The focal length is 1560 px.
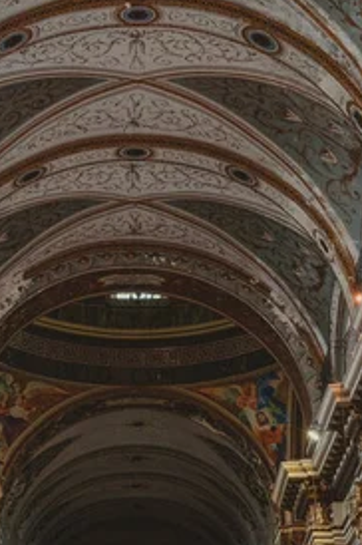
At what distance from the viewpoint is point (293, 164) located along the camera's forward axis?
19126 mm

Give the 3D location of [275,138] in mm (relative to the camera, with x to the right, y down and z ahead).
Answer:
(1136, -1614, 18912)

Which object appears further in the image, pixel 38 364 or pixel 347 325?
pixel 38 364

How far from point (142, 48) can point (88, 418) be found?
1436cm

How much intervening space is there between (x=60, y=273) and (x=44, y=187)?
2.90m

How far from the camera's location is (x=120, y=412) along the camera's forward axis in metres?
32.0

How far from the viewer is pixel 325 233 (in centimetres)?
1959

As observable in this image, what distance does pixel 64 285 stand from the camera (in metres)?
23.6

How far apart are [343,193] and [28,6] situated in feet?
15.7

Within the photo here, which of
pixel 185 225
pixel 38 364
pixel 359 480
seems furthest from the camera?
pixel 38 364

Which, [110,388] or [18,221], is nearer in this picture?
[18,221]

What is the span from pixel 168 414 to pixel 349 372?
13761 millimetres

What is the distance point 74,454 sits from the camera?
110ft

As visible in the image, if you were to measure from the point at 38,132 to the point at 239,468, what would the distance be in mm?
14369

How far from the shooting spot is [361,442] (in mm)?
18644

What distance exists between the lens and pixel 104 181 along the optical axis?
21.1 metres

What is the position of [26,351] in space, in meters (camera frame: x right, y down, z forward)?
(-2.89, 1.47, 29.21)

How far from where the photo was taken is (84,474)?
35582 millimetres

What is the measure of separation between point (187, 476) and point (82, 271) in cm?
1333

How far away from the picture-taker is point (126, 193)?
21.5 metres

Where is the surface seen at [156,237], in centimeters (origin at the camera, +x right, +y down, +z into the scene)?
(-36, -51, 2278)

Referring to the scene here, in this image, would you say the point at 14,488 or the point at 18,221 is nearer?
the point at 18,221

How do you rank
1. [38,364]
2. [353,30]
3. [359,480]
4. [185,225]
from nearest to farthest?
[353,30] < [359,480] < [185,225] < [38,364]
